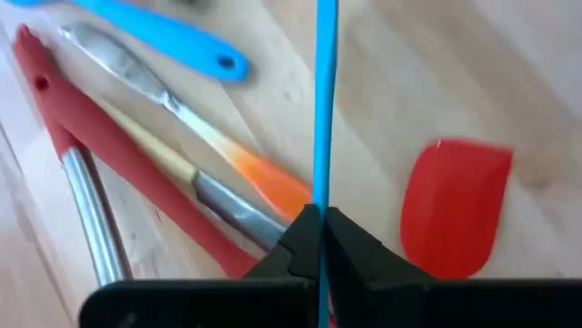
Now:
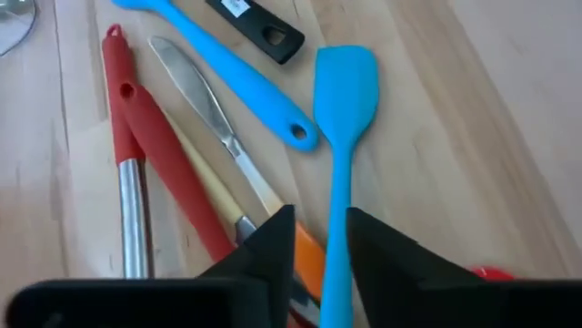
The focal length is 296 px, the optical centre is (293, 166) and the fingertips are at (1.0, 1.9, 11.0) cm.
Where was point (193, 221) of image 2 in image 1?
[150, 197]
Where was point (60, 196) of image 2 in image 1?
[27, 217]
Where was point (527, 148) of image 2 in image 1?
out of view
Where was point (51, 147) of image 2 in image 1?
[3, 172]
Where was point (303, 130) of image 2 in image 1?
[231, 60]
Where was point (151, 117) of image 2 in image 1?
[75, 102]
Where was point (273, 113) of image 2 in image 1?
[197, 54]
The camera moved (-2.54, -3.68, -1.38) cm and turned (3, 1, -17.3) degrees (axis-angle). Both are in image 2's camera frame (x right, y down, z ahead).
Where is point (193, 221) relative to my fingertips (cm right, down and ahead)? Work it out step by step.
In image 1: (150, 197)
Lens distortion: small
Without the rotation = (150, 197) rotated by (-3, -1, 17.3) degrees = (138, 167)
Shift in x = 138 - 193 = -55 px
Pixels from centre = 138 - 293 = -155 px
Depth = (focal length * move right - pixels from centre * move ahead) / shift = (296 * (-2.54) - (-155) * (-1.38)) / (-55) = (-751.84 - 213.9) / (-55) = -965.74 / (-55) = 17.6 cm
Right of the camera = (x - centre x) * depth / focal length = (193 - 293) * 17.6 / 296 = -5.9 cm
Down from the camera = (y - centre y) * depth / focal length = (221 - 166) * 17.6 / 296 = 3.3 cm
Offset = (right, down, depth) - fingertips = (-5.9, 3.3, 17.6) - (1.0, 1.9, 11.0) = (-6.9, 1.4, 6.6) cm
Is that point where the fingertips would close? no
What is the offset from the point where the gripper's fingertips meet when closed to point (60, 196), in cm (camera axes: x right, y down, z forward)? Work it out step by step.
In image 1: (27, 217)
Lens distortion: small
Without the rotation = (27, 217) rotated by (-3, -1, 17.3) degrees = (11, 150)
Shift in x = 11 - 60 = -49 px
Pixels from centre = 11 - 293 = -282 px
Depth = (focal length * move right - pixels from centre * move ahead) / shift = (296 * (-2.54) - (-282) * (-1.38)) / (-49) = (-751.84 - 389.16) / (-49) = -1141 / (-49) = 23.3 cm
Right of the camera ≈ -18.6 cm
Down from the camera ≈ 2.4 cm
Offset = (right, down, depth) - fingertips = (-18.6, 2.4, 23.3) - (1.0, 1.9, 11.0) = (-19.6, 0.5, 12.3) cm
Is that point where the fingertips would close? no
